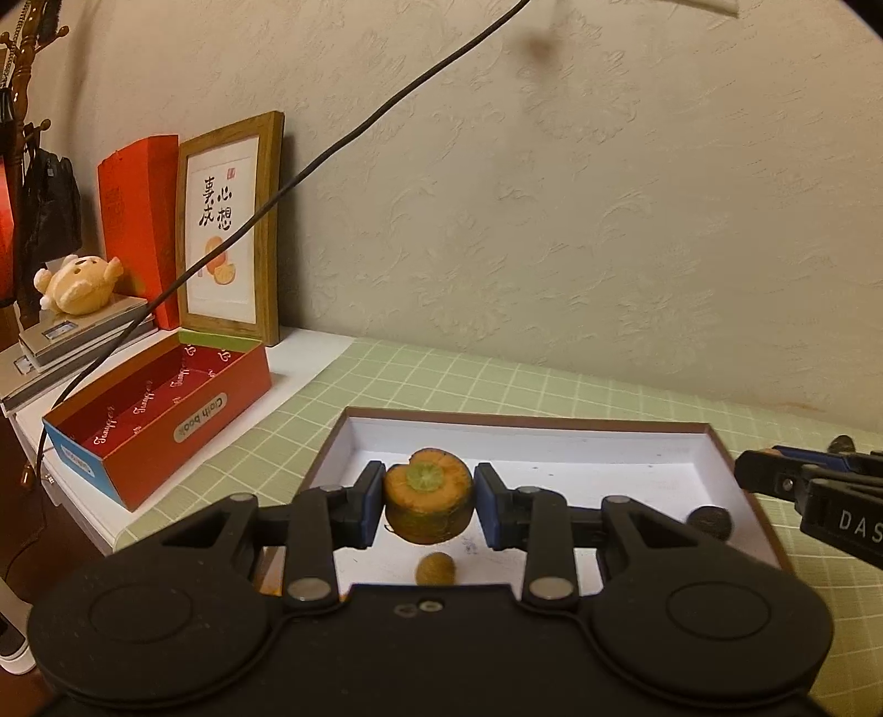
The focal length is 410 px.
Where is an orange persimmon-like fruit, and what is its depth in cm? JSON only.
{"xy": [429, 505], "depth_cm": 13.2}
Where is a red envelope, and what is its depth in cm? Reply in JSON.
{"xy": [141, 221], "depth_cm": 56.9}
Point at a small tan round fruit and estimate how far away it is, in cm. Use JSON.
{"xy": [435, 570], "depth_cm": 23.7}
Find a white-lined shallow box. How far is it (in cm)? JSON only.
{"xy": [552, 442], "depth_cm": 33.4}
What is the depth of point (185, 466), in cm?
33.5
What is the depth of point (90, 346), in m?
0.526
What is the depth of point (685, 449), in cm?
32.0
